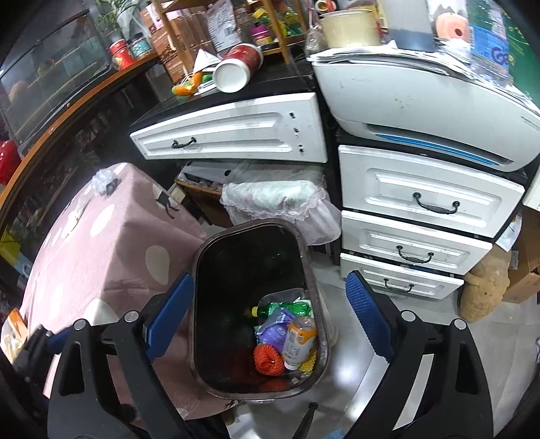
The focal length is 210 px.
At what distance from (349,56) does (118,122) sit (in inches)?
63.11

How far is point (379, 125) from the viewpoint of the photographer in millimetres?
276

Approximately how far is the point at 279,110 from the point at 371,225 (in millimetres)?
329

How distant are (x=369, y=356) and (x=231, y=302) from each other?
52.7cm

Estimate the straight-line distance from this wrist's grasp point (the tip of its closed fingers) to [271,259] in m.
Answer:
0.343

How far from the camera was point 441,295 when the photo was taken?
0.493 meters

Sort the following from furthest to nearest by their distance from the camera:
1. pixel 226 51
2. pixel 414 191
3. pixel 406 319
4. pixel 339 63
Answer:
pixel 226 51
pixel 414 191
pixel 339 63
pixel 406 319

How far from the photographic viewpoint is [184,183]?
858 mm

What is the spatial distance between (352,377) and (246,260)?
56.6 cm

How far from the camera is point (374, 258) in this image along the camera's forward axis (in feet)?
1.842

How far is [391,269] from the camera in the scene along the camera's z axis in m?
0.524

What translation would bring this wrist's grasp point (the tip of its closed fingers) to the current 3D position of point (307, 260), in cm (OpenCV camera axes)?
(5.2, 2.6, 17.7)

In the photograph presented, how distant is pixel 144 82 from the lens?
3.010ft

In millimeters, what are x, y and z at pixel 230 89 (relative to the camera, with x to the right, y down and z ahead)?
(-74, -229, 314)

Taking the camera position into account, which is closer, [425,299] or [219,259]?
[219,259]

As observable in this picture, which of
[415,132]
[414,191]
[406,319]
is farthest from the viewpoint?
[414,191]

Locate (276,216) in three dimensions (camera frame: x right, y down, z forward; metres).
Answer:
(0.013, -0.006, 0.552)

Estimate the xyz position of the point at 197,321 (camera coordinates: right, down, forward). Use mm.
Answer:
(-124, 171, 300)

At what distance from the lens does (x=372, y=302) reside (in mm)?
80

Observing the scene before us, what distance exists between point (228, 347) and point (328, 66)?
52.1 cm

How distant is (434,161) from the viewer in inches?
10.62

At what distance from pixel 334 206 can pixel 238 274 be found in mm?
279

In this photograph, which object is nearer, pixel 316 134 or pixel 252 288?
pixel 316 134

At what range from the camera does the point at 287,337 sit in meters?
0.378

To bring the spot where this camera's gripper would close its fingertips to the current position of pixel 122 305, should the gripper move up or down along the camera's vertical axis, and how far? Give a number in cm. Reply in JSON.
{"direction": "down", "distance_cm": 6.8}

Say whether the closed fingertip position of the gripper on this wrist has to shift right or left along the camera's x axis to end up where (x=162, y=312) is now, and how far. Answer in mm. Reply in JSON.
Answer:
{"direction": "left", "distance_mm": 48}

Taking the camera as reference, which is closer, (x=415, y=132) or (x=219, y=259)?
(x=415, y=132)
